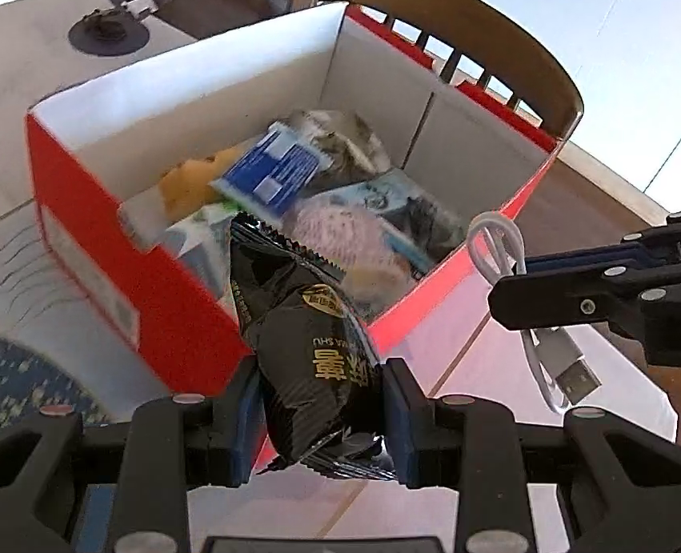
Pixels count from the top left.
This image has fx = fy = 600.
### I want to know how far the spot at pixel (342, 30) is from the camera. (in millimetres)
468 millimetres

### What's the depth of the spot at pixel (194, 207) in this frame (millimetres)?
379 millimetres

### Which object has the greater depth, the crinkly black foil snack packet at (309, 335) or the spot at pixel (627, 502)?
The crinkly black foil snack packet at (309, 335)

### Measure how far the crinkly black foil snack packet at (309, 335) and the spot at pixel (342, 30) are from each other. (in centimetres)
39.3 centimetres

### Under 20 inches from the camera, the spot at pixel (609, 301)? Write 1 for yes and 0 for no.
1

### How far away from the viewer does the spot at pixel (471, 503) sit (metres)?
0.072 metres

